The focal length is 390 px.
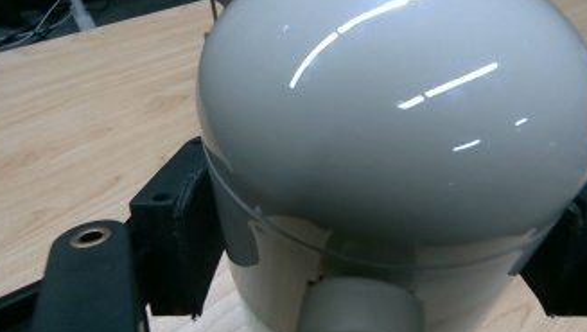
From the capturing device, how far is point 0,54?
41.1 cm

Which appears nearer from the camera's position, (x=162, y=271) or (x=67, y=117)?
(x=162, y=271)

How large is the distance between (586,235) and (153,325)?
202mm

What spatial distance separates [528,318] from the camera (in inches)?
7.86

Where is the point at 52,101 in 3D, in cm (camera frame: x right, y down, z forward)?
(-20.7, -5.6, 35.2)

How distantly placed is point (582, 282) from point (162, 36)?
44.0cm

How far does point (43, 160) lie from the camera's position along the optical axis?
0.30 m

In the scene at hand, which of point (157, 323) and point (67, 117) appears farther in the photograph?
point (67, 117)

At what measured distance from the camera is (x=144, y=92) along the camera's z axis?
357 millimetres

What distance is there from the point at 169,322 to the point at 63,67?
0.976ft

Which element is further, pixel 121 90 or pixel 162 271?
pixel 121 90

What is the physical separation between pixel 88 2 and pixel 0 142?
80.11 inches

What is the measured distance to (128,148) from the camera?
306 mm

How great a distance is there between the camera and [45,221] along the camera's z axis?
260 millimetres

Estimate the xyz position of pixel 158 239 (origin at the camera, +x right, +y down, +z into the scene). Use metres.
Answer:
(-0.025, 0.014, 0.076)

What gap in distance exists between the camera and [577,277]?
7.1 centimetres

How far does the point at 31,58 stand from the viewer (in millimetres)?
406
